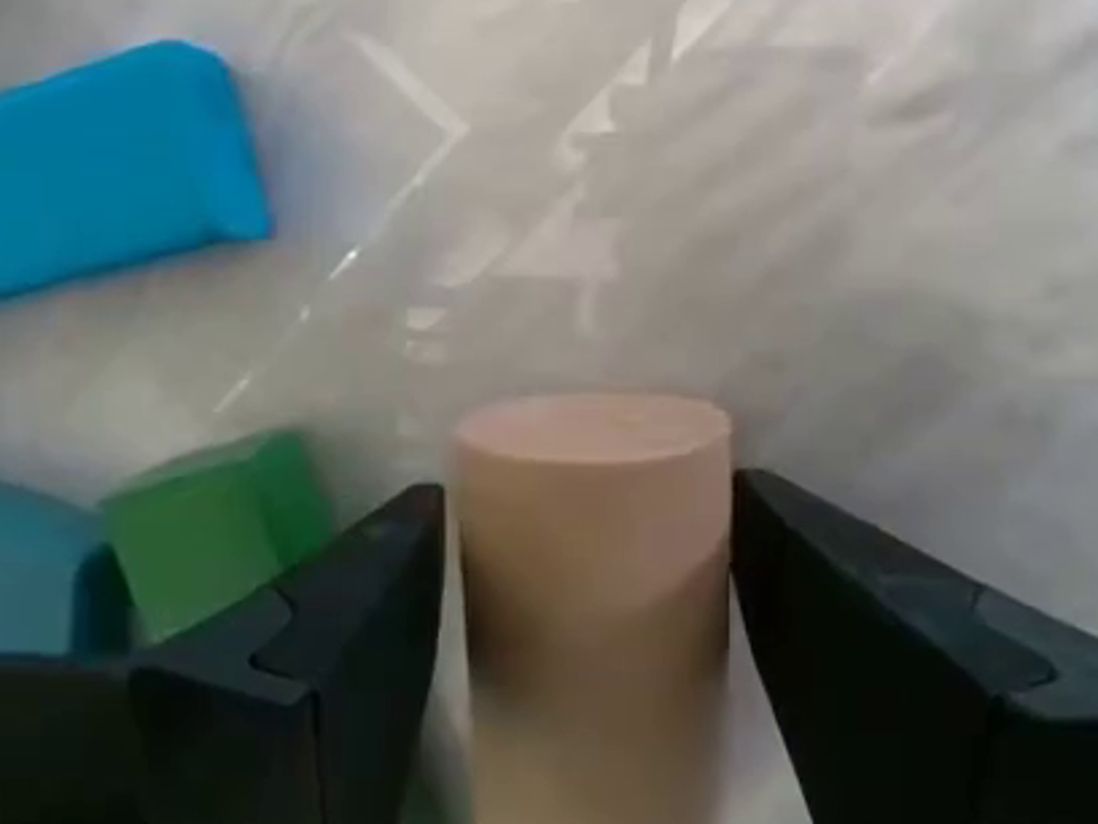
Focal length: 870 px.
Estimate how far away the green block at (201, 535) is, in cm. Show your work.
Physical size ~ 2.8 cm
Edge pixels: (121, 569), (323, 486)
Apparent size = sqrt((323 - 121)**2 + (569 - 486)**2) = 218 px
Depth = focal length * physical size / apparent size = 870 * 2.8 / 218 = 11.2 cm
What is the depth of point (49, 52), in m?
0.12
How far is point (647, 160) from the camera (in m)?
0.10
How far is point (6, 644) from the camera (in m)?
0.12
